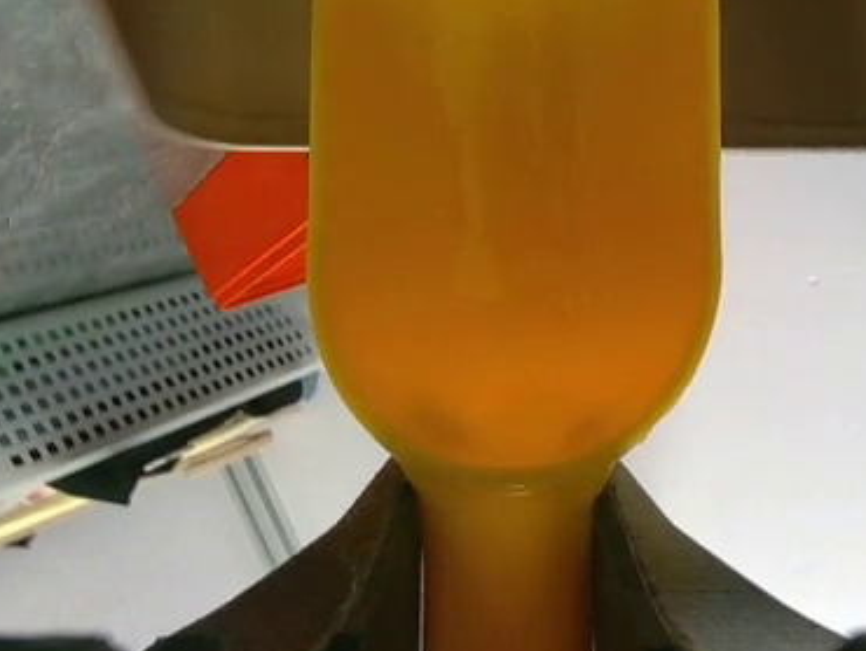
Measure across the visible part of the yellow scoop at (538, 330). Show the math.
Physical span ≈ 4.9 cm
Opposite edges: (319, 330), (708, 330)
Span in pixels = 708 - 319 = 389 px
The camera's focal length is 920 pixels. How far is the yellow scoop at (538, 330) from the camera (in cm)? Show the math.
Distance = focal length · physical span / span in pixels = 920 · 4.9 / 389 = 11.6 cm
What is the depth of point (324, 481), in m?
0.89
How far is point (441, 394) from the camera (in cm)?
11.2
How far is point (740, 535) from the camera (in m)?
0.69
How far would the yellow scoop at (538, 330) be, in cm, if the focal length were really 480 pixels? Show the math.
Distance = focal length · physical span / span in pixels = 480 · 4.9 / 389 = 6.0 cm
